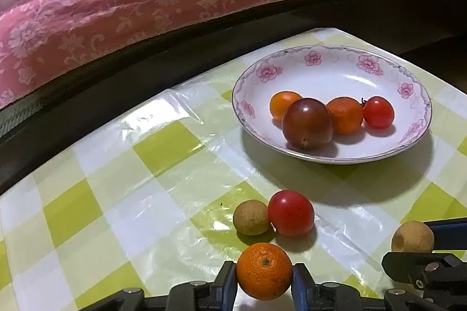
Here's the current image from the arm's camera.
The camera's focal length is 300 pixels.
In a per-half count of items, which half's total, right or left, does the plate at pixel 416,119 not add to? -> left
Which vertical line of a 3x3 composition grid lies farther from the plate at pixel 416,119: left or right? -> left
